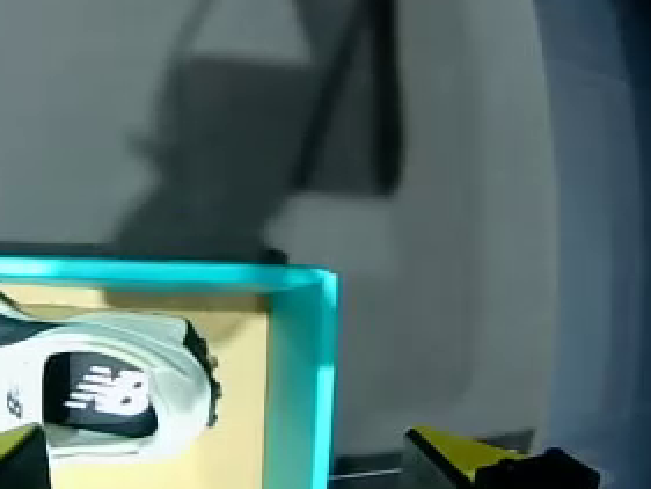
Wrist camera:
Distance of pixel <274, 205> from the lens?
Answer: ~37 centimeters
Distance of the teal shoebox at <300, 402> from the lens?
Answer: ~27 centimeters
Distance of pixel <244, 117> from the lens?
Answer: ~37 centimeters
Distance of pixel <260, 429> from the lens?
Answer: ~36 centimeters
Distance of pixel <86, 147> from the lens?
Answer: ~33 centimeters
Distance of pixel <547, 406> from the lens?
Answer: ~45 centimeters
